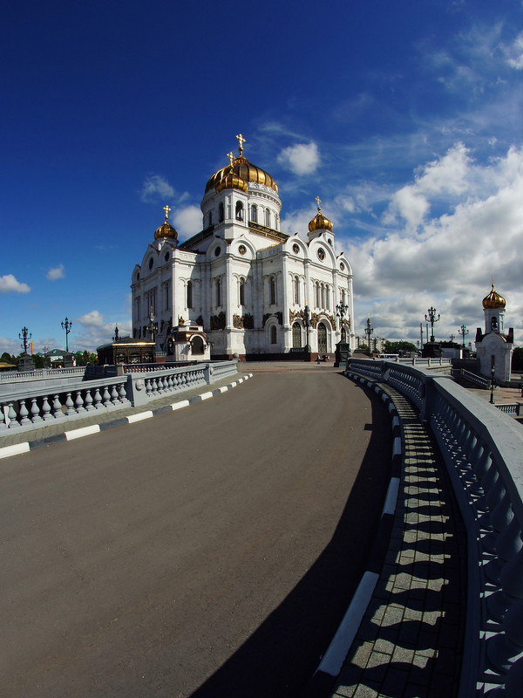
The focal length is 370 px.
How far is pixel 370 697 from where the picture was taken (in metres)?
1.62

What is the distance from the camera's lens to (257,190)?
48.9m

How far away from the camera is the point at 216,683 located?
1887 millimetres

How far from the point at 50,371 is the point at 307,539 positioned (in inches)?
1041

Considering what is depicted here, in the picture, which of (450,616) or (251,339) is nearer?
(450,616)

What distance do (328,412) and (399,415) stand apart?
68.7 inches

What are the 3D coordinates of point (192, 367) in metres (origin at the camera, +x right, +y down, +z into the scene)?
(-2.61, 0.71, 13.80)

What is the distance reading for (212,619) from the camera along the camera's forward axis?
233 centimetres

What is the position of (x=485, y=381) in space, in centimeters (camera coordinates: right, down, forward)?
(2258, 330, 3700)

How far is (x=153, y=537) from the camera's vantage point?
3.30m

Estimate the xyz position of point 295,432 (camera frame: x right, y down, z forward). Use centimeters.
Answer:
(61, 153, 671)

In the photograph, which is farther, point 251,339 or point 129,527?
point 251,339

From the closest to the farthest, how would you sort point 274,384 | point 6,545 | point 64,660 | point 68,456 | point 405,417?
point 64,660 → point 6,545 → point 68,456 → point 405,417 → point 274,384

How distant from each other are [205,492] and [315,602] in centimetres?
202

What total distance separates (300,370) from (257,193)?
110 ft

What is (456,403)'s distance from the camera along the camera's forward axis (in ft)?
13.1

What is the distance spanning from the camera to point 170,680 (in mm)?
1921

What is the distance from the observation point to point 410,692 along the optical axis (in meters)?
1.63

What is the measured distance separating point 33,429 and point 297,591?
22.8 ft

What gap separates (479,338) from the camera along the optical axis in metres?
43.8

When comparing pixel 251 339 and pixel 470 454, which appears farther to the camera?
pixel 251 339

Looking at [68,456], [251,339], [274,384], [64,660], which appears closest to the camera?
[64,660]

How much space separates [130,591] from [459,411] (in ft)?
11.1
